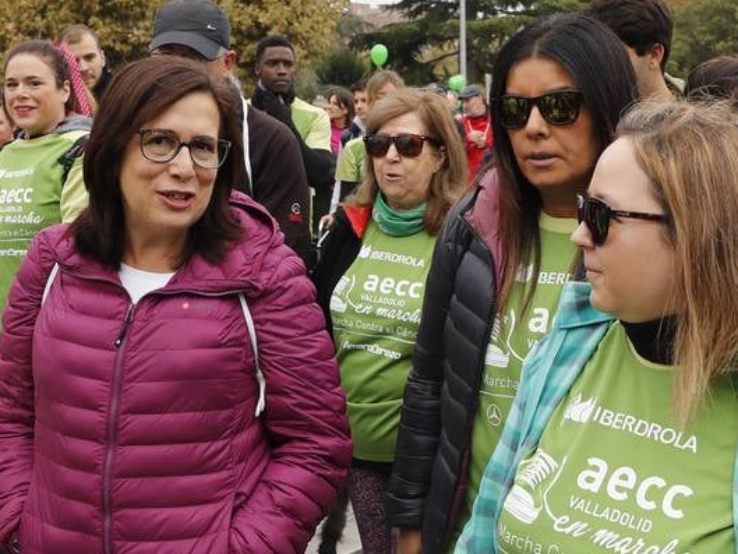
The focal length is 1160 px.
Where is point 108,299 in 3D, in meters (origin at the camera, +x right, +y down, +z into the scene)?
(-0.56, 0.05, 2.54)

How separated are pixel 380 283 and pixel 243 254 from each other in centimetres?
102

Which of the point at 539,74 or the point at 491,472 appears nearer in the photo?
the point at 491,472

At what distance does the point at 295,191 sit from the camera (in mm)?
4602

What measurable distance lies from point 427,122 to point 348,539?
9.49ft

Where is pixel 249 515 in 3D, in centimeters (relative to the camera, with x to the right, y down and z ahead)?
(-25, 50, 247)

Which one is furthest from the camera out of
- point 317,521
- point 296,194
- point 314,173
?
point 314,173

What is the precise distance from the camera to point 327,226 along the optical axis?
426 cm

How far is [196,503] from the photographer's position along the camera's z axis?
244 cm

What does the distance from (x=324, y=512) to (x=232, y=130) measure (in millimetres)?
919

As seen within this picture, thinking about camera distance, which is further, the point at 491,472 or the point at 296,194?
the point at 296,194

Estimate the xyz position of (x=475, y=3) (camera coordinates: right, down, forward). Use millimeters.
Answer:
(3667, -9399, 39693)

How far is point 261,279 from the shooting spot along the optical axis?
2.60m

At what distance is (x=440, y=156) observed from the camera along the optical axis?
368cm

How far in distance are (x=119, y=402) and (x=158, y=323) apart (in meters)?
0.18

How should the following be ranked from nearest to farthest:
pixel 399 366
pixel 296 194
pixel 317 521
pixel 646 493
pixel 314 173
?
pixel 646 493 < pixel 317 521 < pixel 399 366 < pixel 296 194 < pixel 314 173

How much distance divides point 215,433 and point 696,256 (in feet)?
3.67

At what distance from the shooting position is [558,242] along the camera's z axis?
2.81m

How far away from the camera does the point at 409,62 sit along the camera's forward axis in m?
41.4

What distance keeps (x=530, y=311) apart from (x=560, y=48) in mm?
643

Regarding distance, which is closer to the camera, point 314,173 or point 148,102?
point 148,102

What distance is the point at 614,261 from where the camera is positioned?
1.90 m

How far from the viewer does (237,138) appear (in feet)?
9.48
